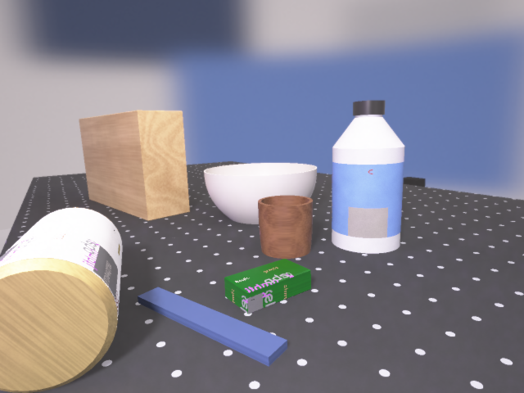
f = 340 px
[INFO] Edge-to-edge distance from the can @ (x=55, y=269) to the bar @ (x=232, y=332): 17 millimetres
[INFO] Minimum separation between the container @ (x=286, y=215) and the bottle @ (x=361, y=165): 25 millimetres
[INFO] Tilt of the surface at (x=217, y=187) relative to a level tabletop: 81°
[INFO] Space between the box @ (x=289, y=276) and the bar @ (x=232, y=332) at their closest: 15 millimetres
